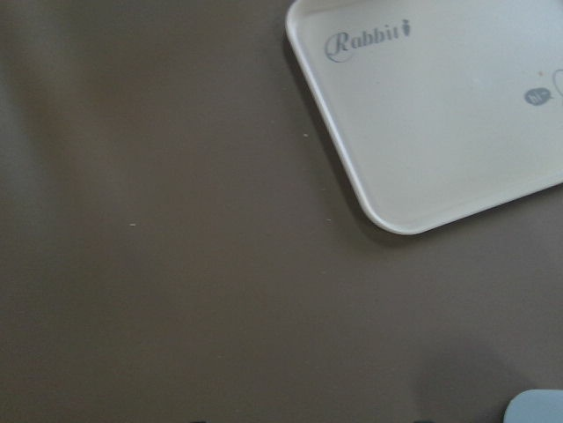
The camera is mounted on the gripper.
Query: depth of the spot at pixel column 76, row 25
Result: 37.4 cm.
Query: Checking: how far is the spot at pixel column 301, row 268 from the spot at pixel column 206, row 166?
Result: 11.8 cm.
Query: Please give distance of the spot at pixel column 113, row 202 from the spot at pixel column 287, row 191.
Result: 14.4 cm.
Query: Estimate how far from the lens the spot at pixel column 287, row 191 is.
Result: 34.9 cm.
Query: Quick sanity check: the spot at pixel column 319, row 38 more than 27 cm out from the camera? (yes/no)
Result: Yes.
Query: Tell me how far into the scene the spot at pixel column 113, row 202 sits, measured from the camera.
Result: 33.7 cm.
Query: Say the depth of the spot at pixel column 206, row 166.
Result: 35.0 cm.
